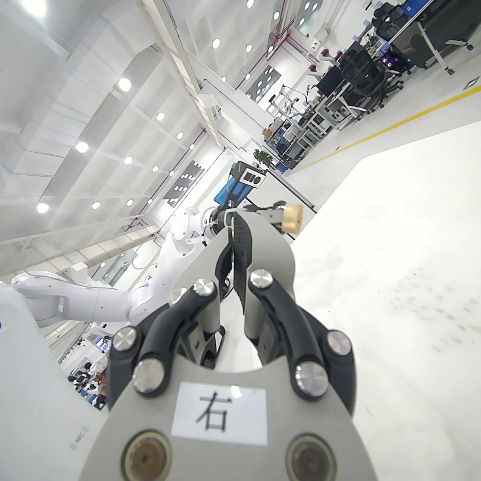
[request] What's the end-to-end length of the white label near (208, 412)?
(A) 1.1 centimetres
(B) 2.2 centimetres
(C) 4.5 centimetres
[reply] B
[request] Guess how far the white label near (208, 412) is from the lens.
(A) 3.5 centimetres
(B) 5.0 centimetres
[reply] B
